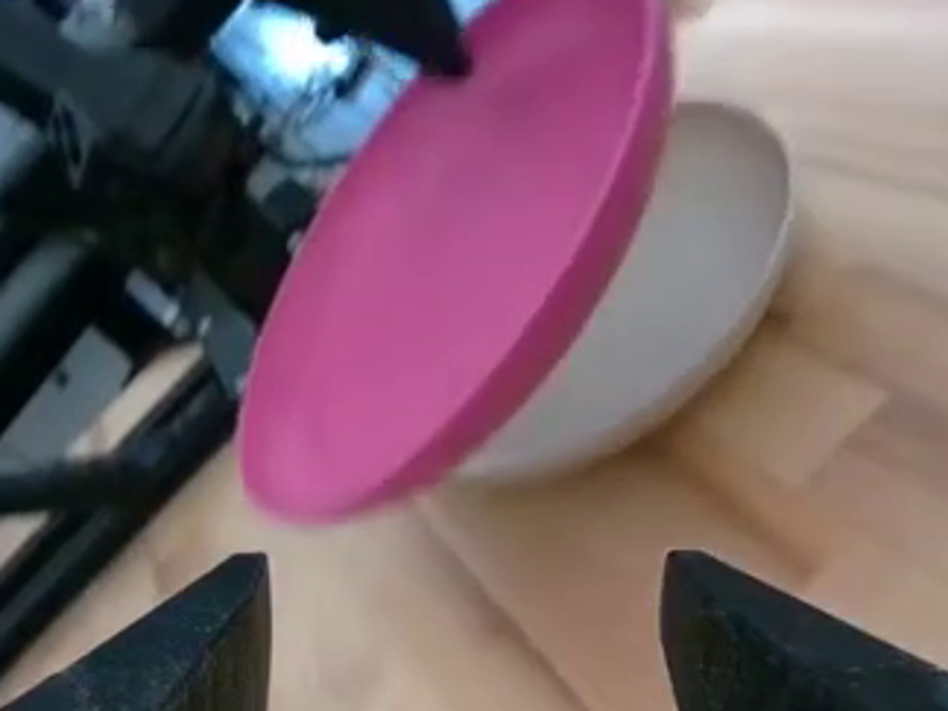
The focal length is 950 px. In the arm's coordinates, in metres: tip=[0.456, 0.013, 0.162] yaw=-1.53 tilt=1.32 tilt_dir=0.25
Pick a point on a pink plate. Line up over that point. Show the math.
Pink plate: pixel (490, 197)
Where the gripper would land: below the picture
Gap right in the picture ≈ -0.018 m
Gap up in the picture ≈ 0.218 m
Picture right, in the arm's axes = (cos(yaw), sin(yaw)) = (cos(-1.53), sin(-1.53)) = (0.041, -0.999)
Picture up, in the arm's axes = (-sin(yaw), cos(yaw)) = (0.999, 0.041)
Move = gap right × picture right + gap up × picture up = -0.018 × (0.041, -0.999) + 0.218 × (0.999, 0.041) = (0.217, 0.027) m
Target = tip + move = (0.456, 0.013) + (0.217, 0.027) = (0.673, 0.040) m
Distance to move = √(0.217² + 0.027²) = 0.219 m
Lined up already (within 0.02 m)? 0.219 ≥ 0.02, so no
